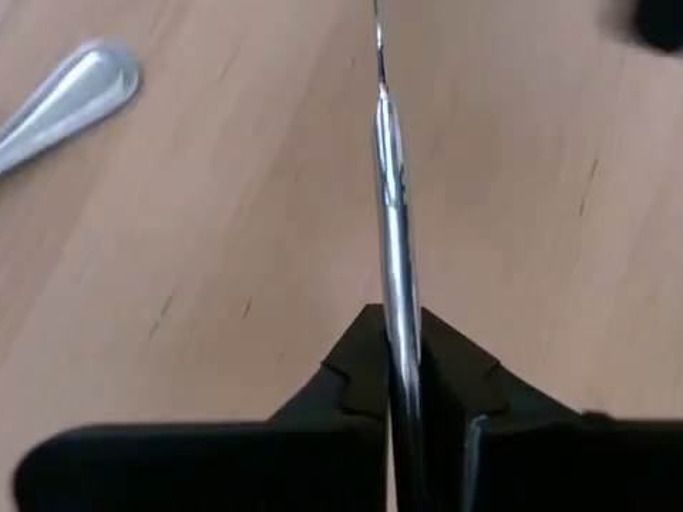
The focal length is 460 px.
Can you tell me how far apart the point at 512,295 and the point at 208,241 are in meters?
0.110

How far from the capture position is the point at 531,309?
169 mm

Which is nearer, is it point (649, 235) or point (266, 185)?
point (266, 185)

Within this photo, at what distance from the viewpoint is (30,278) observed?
0.470 ft

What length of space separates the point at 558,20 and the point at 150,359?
0.196 m

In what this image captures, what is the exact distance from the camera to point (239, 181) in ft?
0.510

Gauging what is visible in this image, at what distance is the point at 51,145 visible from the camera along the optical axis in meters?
0.147

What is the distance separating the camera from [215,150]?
0.508 feet

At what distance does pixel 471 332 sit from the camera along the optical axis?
0.542 feet

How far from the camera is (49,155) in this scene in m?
0.146

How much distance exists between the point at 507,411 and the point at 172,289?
118 millimetres

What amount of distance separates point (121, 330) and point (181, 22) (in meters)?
0.104

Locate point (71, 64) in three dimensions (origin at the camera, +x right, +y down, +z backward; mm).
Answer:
(-86, -61, -148)

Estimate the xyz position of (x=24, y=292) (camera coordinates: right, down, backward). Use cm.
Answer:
(-9.7, 1.1, -14.3)

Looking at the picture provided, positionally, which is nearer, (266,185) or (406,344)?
(406,344)

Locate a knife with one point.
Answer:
(392, 214)

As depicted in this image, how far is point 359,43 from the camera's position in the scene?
0.165 metres

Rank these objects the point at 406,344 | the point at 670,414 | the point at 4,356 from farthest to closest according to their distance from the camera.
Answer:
the point at 670,414 > the point at 4,356 > the point at 406,344
